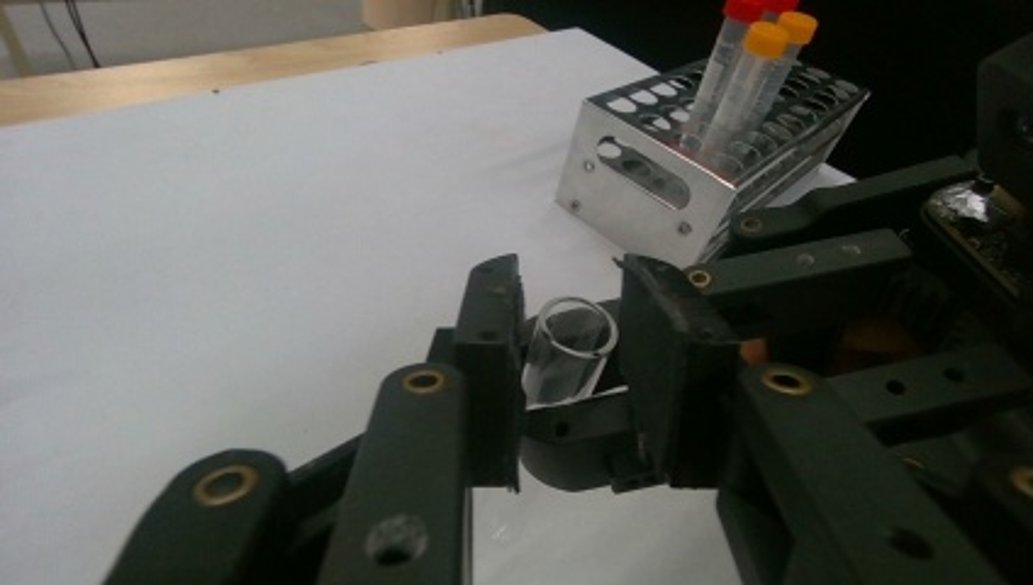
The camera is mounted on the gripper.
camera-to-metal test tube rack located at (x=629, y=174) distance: 308 mm
